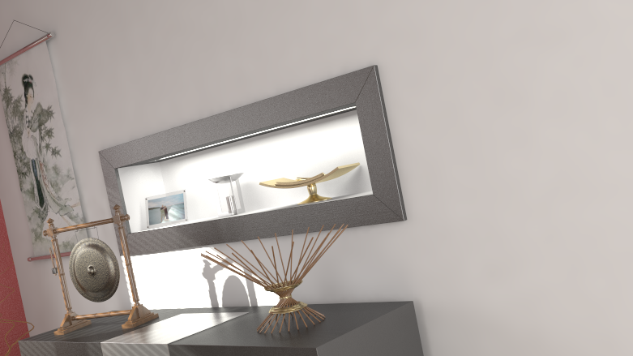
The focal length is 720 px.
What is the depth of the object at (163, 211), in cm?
334.6
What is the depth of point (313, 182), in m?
2.691
